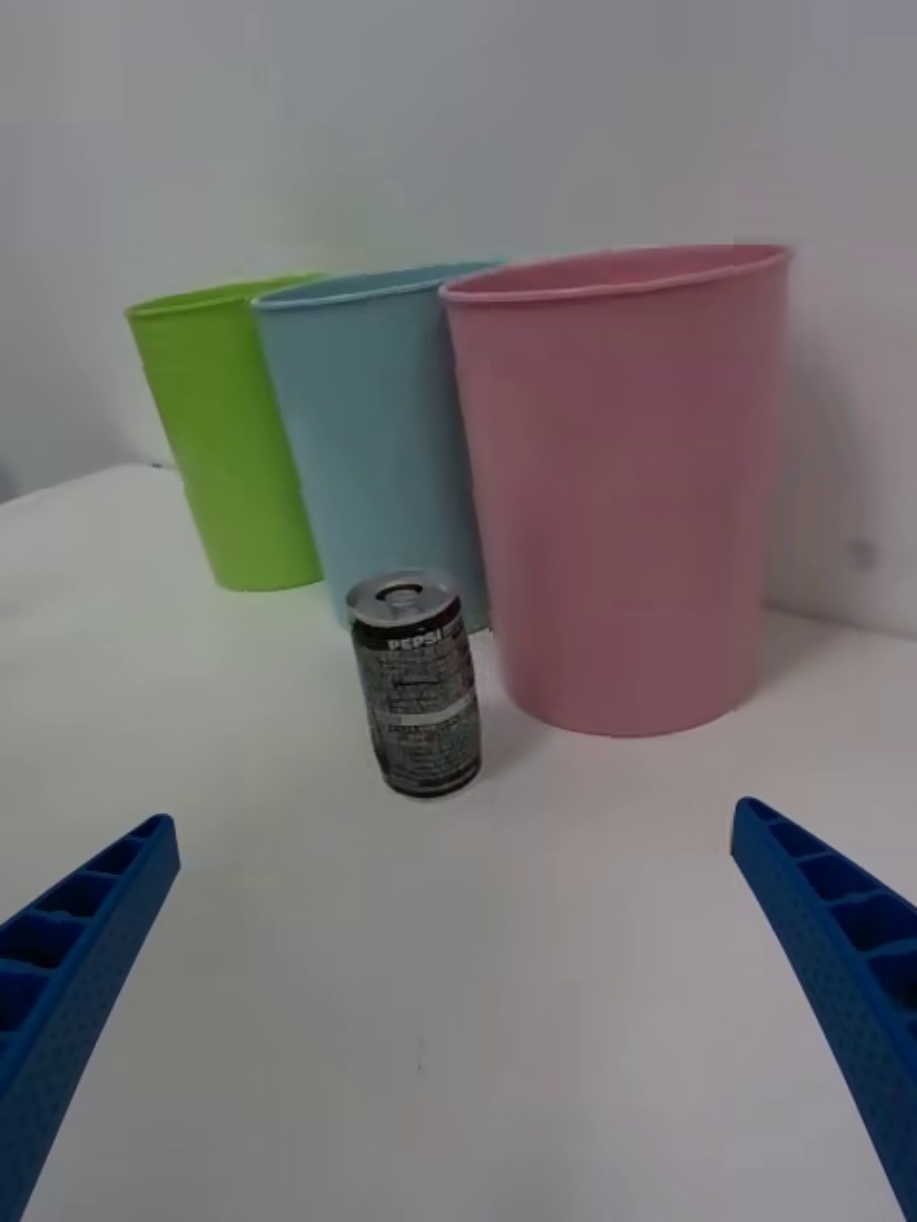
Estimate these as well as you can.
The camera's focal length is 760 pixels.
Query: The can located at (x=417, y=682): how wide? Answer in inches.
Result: 2.0in
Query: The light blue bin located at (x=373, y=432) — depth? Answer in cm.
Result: 43.6cm
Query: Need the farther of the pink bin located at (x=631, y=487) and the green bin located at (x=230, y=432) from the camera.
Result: the green bin
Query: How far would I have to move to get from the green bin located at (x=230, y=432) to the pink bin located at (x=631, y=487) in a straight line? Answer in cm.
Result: 33.5cm
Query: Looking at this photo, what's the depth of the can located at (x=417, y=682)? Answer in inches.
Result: 13.4in
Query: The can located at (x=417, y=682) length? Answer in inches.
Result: 4.4in
